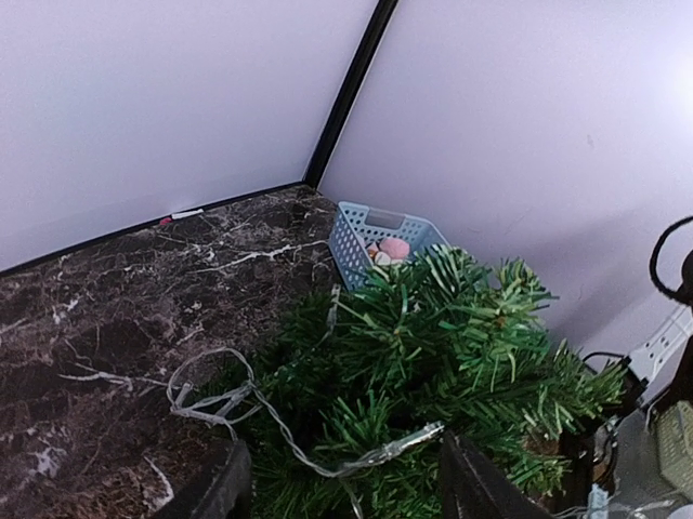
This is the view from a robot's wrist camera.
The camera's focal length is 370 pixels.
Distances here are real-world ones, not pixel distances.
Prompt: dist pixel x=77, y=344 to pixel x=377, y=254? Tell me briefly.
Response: About 49.3 centimetres apart.

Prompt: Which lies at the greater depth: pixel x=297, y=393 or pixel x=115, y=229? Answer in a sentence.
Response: The farther one is pixel x=115, y=229.

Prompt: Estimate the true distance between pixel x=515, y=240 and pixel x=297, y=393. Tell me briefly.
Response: Looks like 68.0 centimetres.

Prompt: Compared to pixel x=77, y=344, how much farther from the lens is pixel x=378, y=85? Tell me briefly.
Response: 43.6 centimetres.

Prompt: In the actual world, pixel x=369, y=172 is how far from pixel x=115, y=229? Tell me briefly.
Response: Roughly 56.0 centimetres.

